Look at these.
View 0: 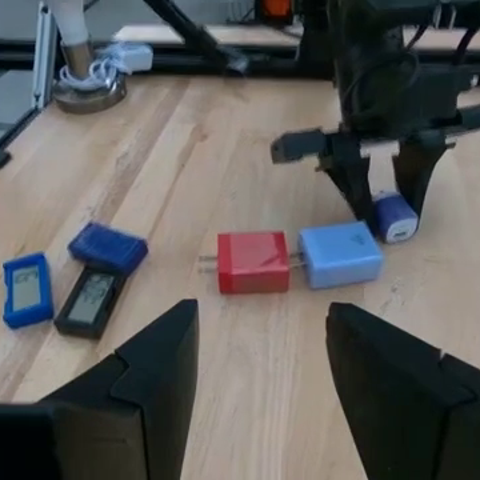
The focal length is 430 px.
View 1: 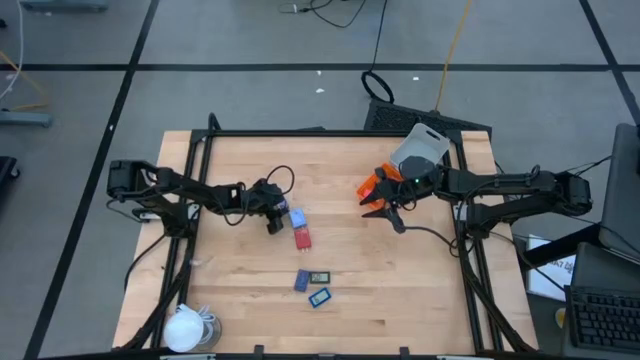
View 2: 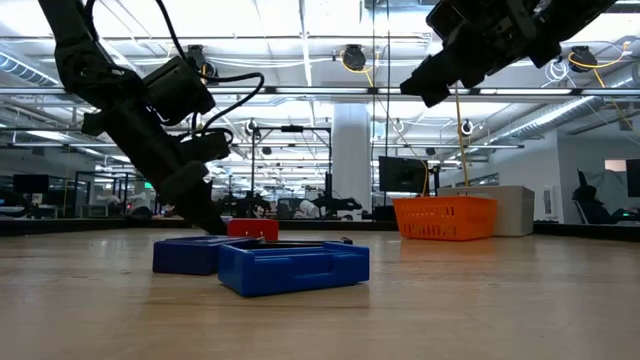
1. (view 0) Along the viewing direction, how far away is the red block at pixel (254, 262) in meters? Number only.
0.33
